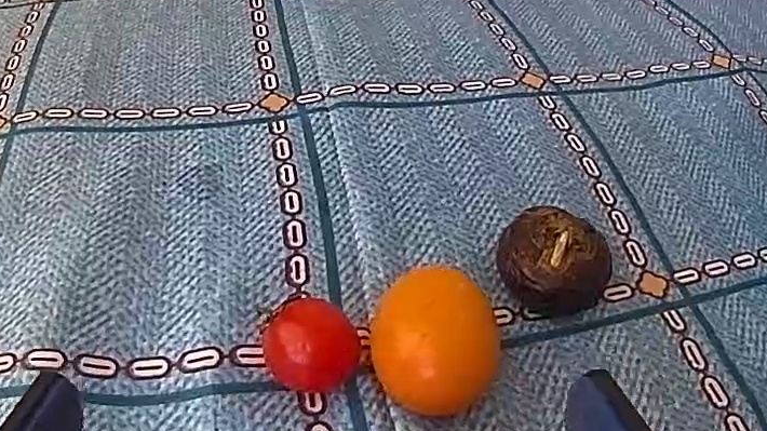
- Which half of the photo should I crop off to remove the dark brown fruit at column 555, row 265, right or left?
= right
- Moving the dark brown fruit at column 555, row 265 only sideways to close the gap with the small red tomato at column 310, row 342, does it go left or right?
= left
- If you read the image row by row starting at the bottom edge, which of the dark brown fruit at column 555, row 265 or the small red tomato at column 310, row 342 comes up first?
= the small red tomato
